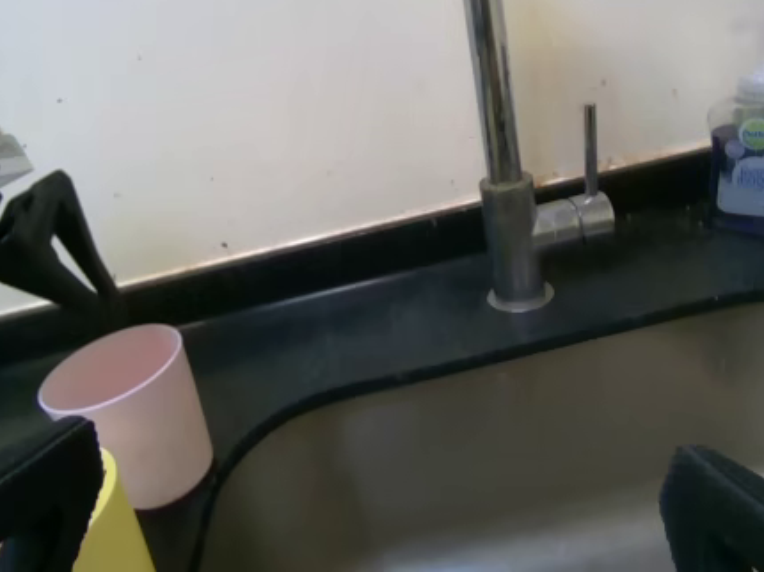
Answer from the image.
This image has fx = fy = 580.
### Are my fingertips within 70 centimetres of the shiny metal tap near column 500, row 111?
yes

